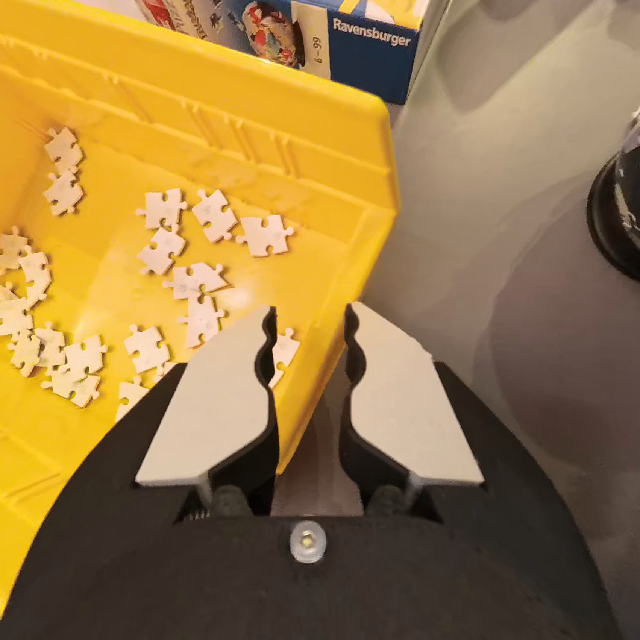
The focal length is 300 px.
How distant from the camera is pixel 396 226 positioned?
19.9 cm

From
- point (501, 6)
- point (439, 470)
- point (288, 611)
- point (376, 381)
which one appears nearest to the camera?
point (288, 611)

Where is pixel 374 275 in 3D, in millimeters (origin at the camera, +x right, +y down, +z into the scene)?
(35, -28, 198)

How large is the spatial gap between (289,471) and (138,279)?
172 millimetres

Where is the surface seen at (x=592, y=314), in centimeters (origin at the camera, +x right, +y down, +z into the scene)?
(15.4, -0.2, 17.7)

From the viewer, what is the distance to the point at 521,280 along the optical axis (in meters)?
0.18

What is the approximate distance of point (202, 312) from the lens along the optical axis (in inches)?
8.09

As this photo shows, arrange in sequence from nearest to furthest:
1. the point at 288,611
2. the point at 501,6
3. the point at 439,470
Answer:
the point at 288,611 → the point at 439,470 → the point at 501,6

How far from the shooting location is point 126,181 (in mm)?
227

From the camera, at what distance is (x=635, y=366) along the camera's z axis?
0.561ft

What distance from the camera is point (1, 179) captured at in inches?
8.87

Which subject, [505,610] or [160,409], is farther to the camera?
[160,409]

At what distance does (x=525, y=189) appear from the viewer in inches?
7.48

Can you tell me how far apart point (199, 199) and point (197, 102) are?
0.09 metres

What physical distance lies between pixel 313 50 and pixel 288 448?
0.758 ft

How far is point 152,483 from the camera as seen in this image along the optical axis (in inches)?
2.32

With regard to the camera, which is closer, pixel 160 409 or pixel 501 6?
pixel 160 409

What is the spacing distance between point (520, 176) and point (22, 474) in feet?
1.05

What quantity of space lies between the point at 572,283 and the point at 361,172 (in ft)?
0.47

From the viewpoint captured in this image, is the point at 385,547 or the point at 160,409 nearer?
the point at 385,547

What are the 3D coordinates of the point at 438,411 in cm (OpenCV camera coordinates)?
(3.0, 2.3, 7.7)

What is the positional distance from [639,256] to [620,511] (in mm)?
137

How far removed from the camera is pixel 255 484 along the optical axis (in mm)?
72
